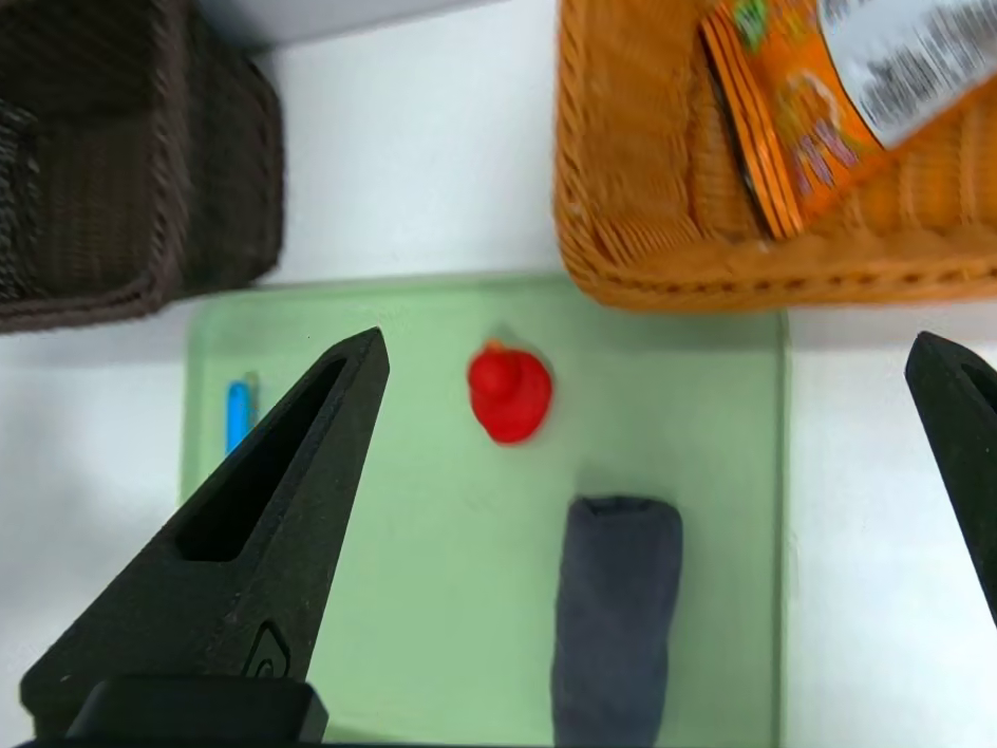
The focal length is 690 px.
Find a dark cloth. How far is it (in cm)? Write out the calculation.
Pixel: (624, 531)
Edge pixels: (557, 618), (669, 631)
Size in the image = sqrt((669 - 557)^2 + (631 - 618)^2) = 113 px
True size ≈ 5.1 cm
Distance from the camera = focal length * true size / size in the image = 690 * 5.1 / 113 = 31.1 cm
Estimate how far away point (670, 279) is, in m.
0.255
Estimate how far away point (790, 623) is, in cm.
31.9
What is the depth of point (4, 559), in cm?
52.5
